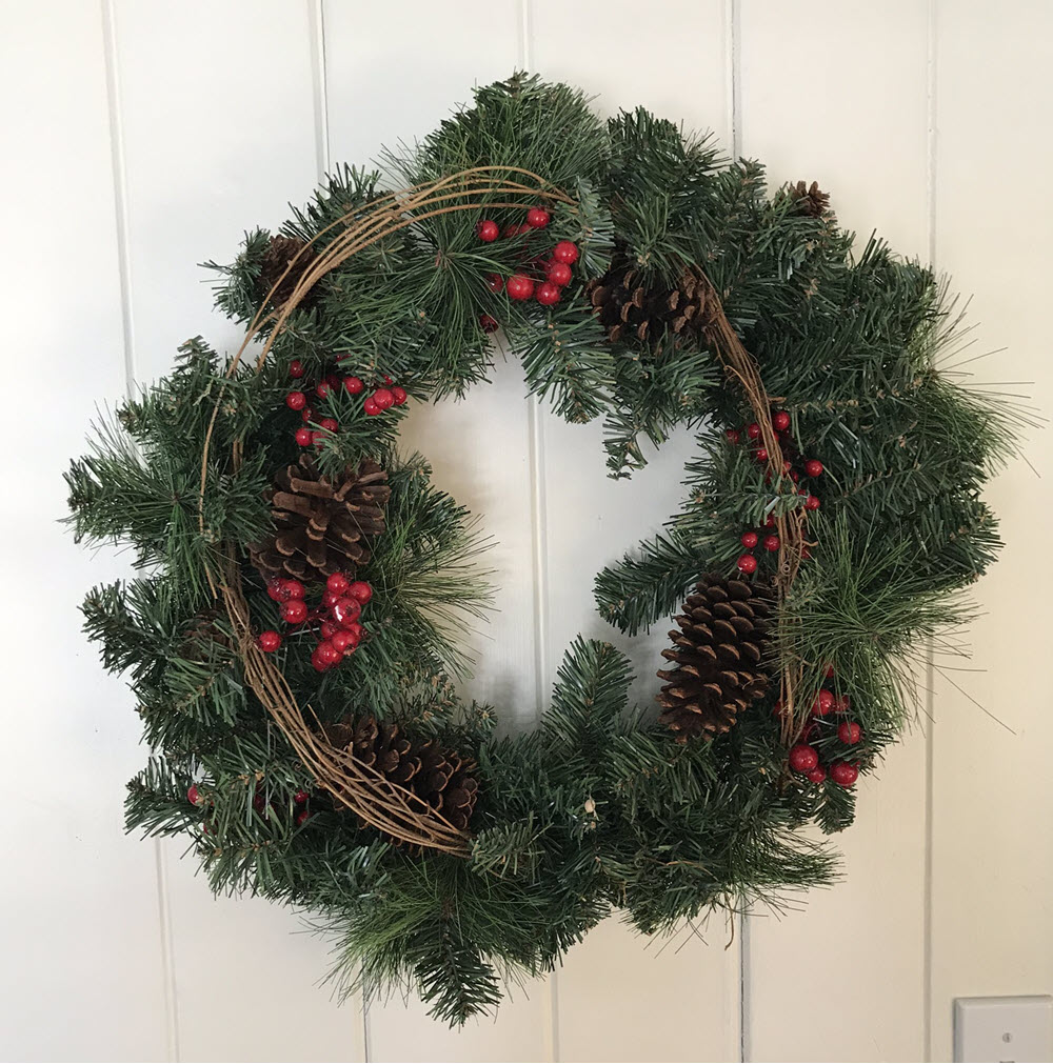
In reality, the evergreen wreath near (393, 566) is sixty-one centimetres wide.
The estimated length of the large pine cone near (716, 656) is eleven centimetres.
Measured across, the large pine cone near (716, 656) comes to seven centimetres.
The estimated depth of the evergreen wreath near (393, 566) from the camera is eighty centimetres.
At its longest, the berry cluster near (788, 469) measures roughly eleven centimetres.
